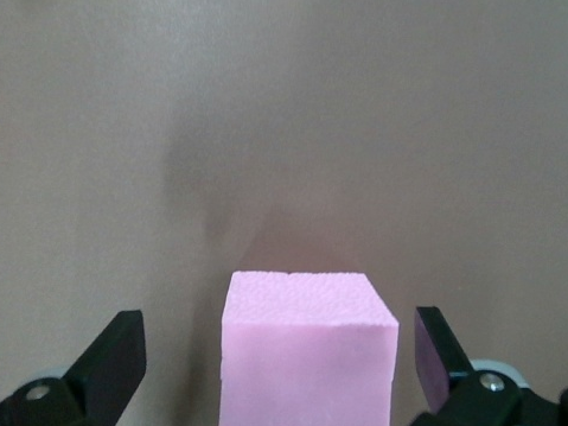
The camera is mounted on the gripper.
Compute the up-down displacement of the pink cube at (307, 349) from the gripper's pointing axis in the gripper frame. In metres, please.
down by 0.002
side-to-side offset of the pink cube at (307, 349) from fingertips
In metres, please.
right by 0.010
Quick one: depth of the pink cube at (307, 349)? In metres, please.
0.146
